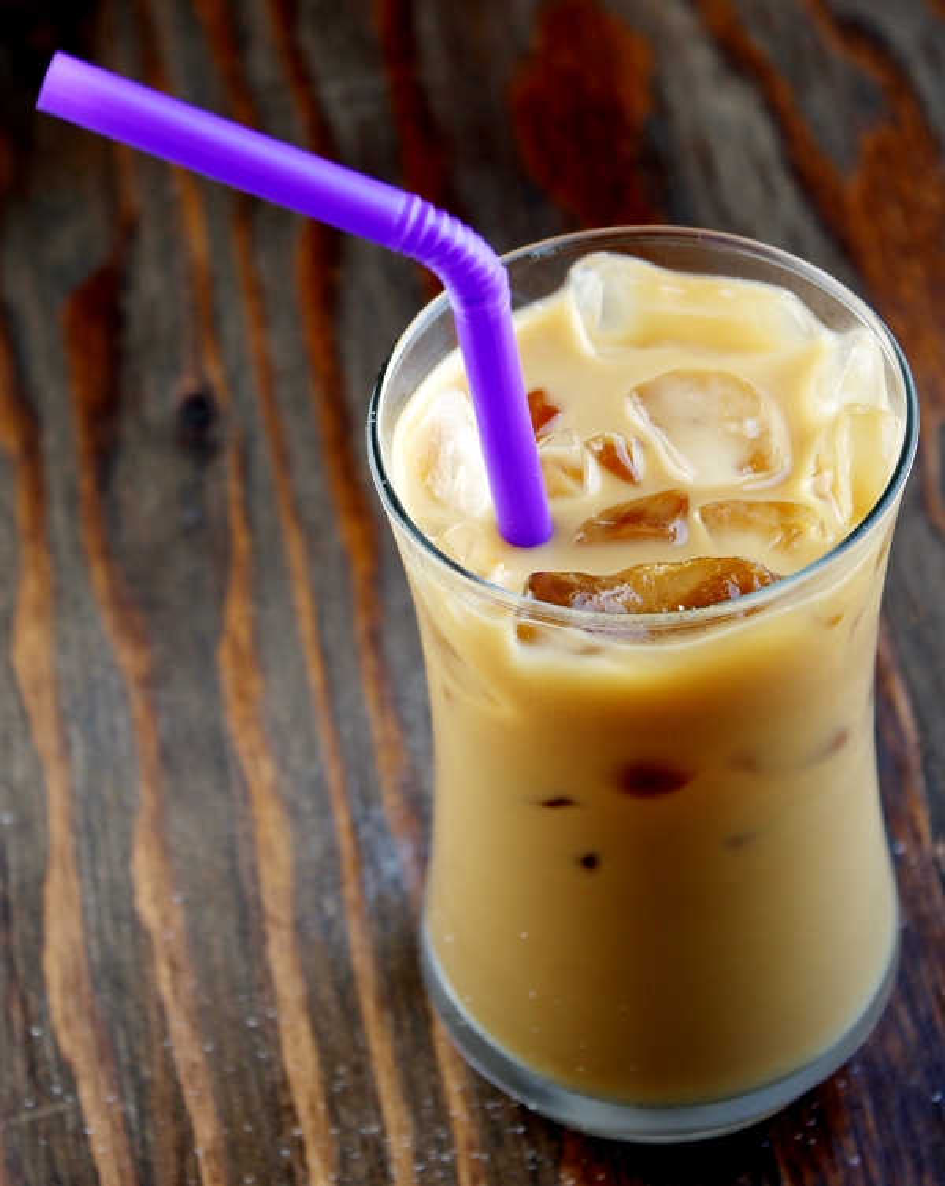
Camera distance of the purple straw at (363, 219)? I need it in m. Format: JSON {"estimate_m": 0.348}
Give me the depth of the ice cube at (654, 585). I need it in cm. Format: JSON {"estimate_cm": 37.0}
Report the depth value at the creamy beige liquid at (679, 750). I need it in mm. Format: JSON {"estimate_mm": 384}
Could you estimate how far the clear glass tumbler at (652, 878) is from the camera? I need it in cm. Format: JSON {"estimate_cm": 40.5}
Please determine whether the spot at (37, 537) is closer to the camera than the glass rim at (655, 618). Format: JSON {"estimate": false}
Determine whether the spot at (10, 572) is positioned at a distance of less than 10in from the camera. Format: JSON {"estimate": false}
